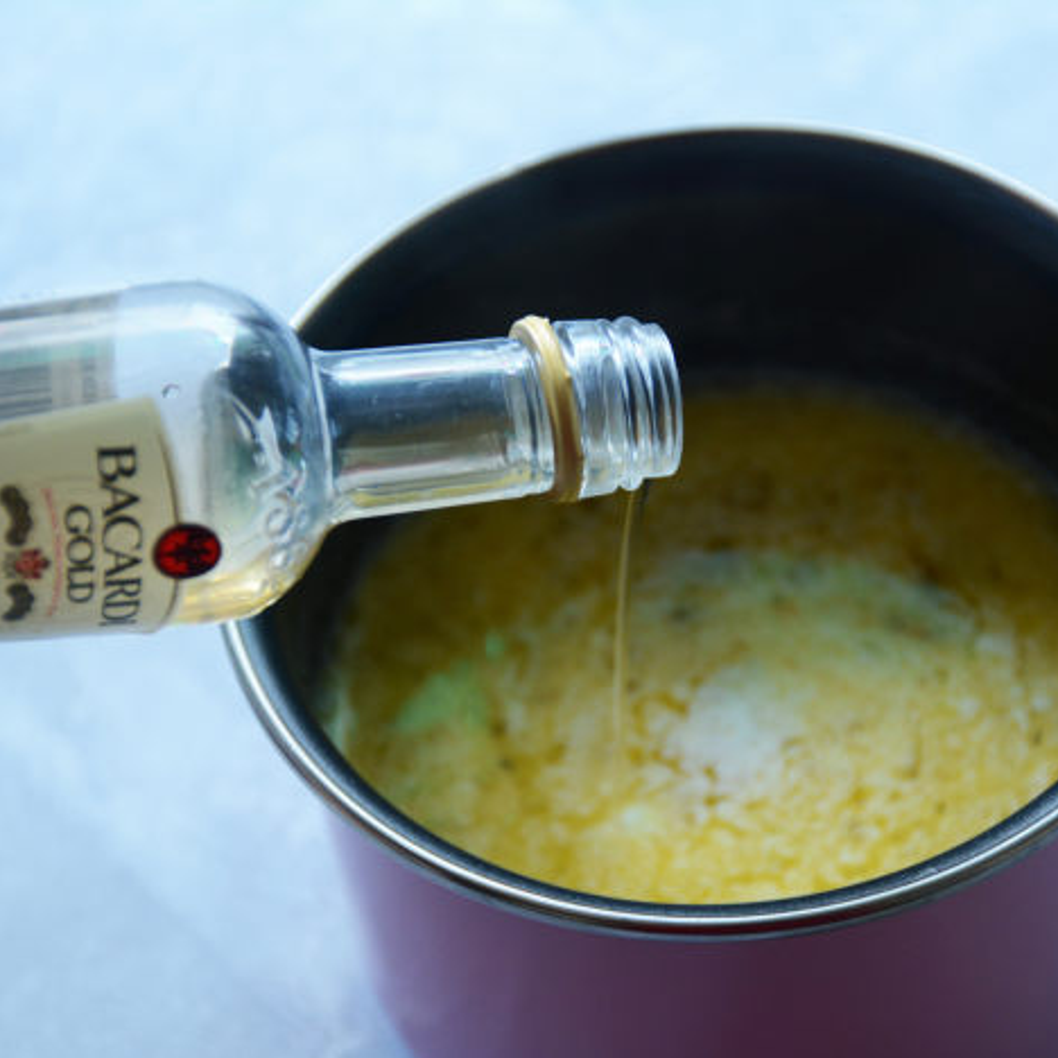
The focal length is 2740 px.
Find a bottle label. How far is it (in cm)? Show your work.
Position in the image: (73, 521)
Edge pixels: (64, 412), (84, 629)
Apparent size = √((84 − 64)² + (629 − 412)²) = 218 px
Real size ≈ 2.1 cm
Depth = focal length × real size / apparent size = 2740 × 2.1 / 218 = 26.4 cm
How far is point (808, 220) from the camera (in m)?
0.360
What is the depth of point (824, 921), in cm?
27.4
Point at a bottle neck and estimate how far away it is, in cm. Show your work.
Position in the image: (500, 419)
Edge pixels: (328, 437), (677, 396)
Apparent size = √((677 − 328)² + (437 − 396)²) = 351 px
Real size ≈ 3.7 cm
Depth = focal length × real size / apparent size = 2740 × 3.7 / 351 = 28.9 cm
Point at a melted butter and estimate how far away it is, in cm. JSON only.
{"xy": [747, 663], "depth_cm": 36.8}
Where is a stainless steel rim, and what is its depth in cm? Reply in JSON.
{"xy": [885, 887], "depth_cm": 27.6}
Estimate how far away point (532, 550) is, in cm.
38.2
